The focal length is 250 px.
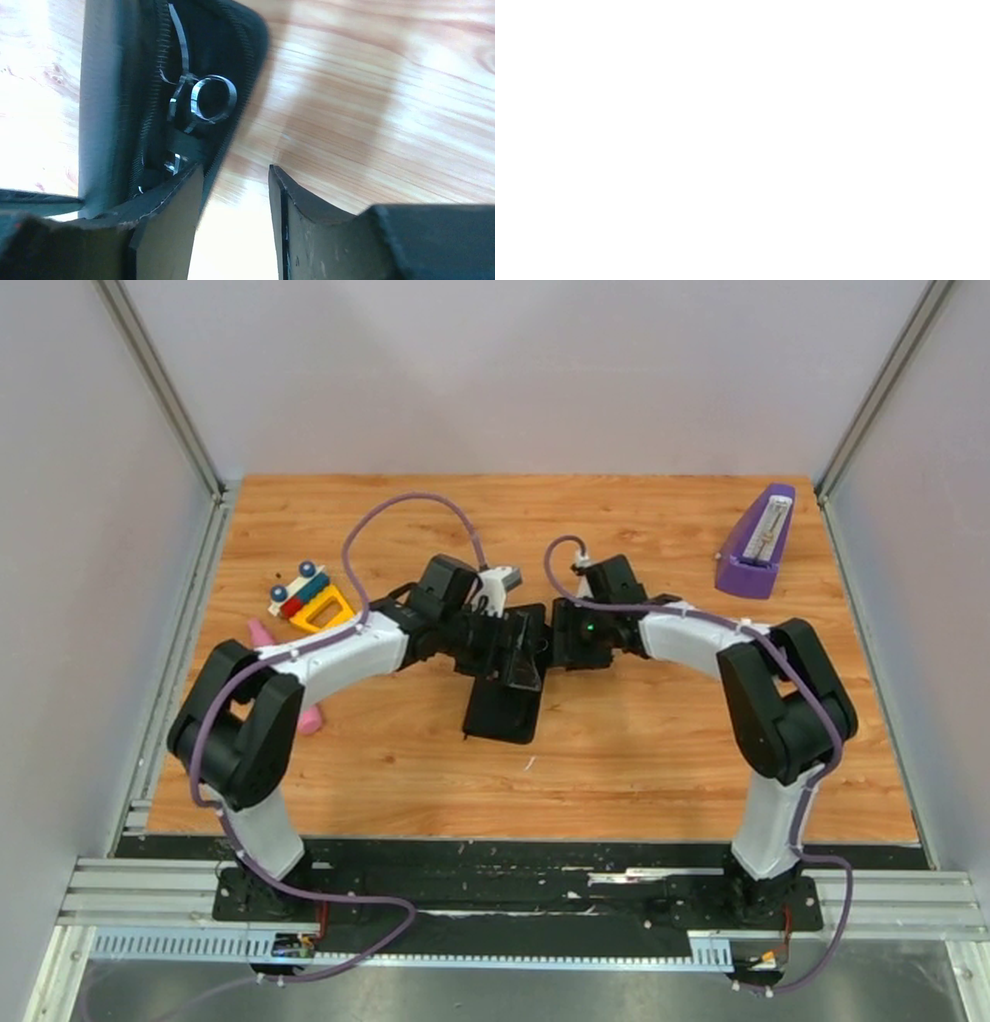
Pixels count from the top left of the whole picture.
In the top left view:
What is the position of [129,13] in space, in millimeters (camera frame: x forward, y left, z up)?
(132, 61, 66)

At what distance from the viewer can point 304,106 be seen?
0.130 meters

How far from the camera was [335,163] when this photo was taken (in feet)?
0.437

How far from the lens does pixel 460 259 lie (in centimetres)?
3.0

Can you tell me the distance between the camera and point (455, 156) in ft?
0.357

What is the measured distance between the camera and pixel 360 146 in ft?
0.410

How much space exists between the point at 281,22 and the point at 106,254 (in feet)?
0.380

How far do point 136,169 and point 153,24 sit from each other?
91 mm

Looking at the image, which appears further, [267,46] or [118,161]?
[118,161]

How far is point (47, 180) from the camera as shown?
0.291 m

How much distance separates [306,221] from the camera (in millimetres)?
63

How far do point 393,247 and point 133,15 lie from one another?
0.150 meters

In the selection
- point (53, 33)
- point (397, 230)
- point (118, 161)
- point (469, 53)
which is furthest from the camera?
point (53, 33)

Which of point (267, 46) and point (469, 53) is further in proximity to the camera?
point (267, 46)

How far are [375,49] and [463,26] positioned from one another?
0.098 ft

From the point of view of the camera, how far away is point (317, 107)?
12.7 centimetres

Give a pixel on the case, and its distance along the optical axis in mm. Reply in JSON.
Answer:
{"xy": [106, 87], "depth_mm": 149}

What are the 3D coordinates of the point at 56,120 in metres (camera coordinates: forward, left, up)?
(0.239, 0.181, 0.017)
